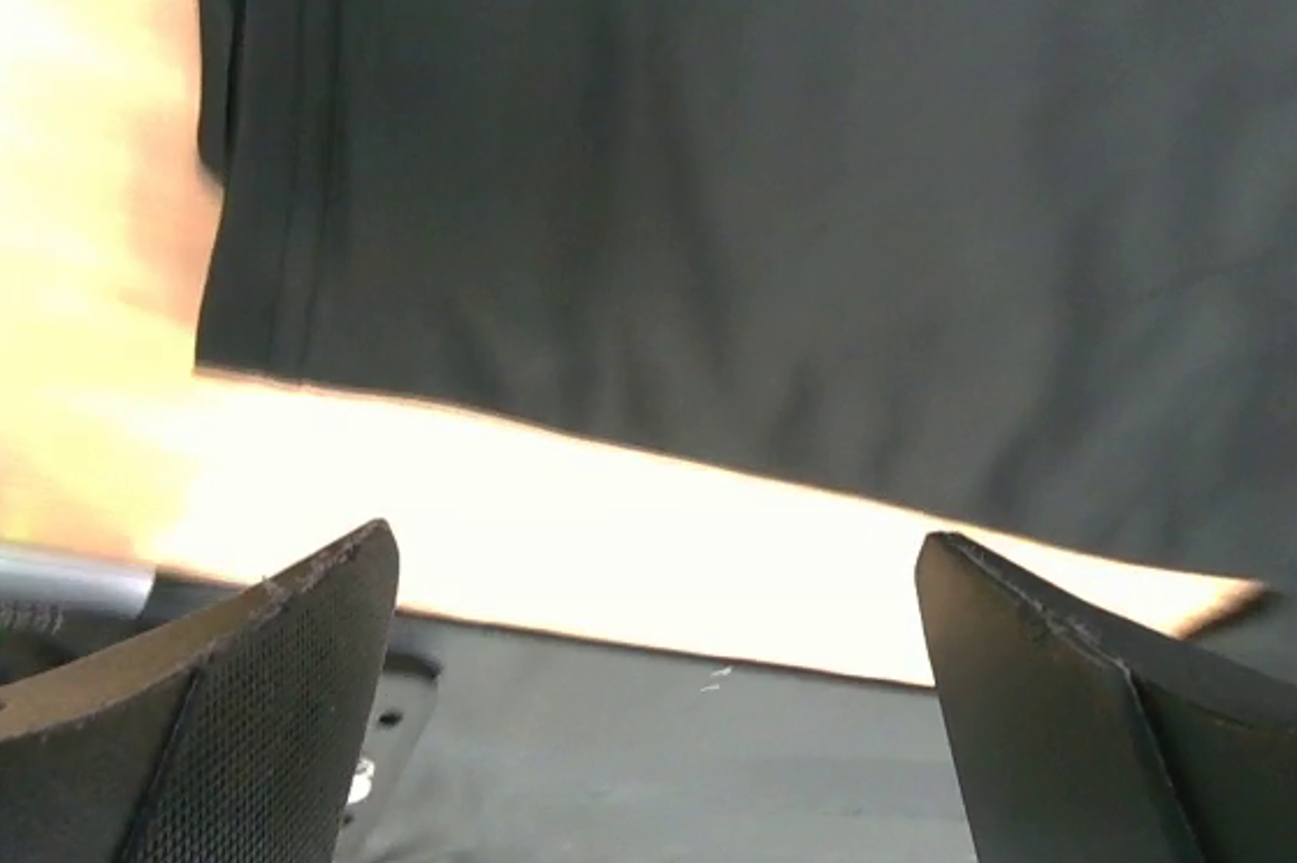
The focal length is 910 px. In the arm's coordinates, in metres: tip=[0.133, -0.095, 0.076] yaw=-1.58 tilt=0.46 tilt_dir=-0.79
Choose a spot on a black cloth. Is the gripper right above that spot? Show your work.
Black cloth: at (989, 200)
Going straight down, the gripper lands at: (566, 369)
Gap right in the image ~ 0.102 m
Gap up in the image ~ 0.030 m
Image right, in the arm's axes = (cos(yaw), sin(yaw)) = (cos(-1.58), sin(-1.58)) = (-0.009, -1.000)
Image up, in the arm's axes = (-sin(yaw), cos(yaw)) = (1.000, -0.009)
Move = gap right * image right + gap up * image up = 0.102 * (-0.009, -1.000) + 0.030 * (1.000, -0.009) = (0.029, -0.102) m
Target = tip + move = (0.133, -0.095) + (0.029, -0.102) = (0.162, -0.197) m
Length of the move = sqrt(0.029**2 + (-0.102)**2) = 0.106 m
Lined up (within 0.02 m)? 0.106 >= 0.02, so no
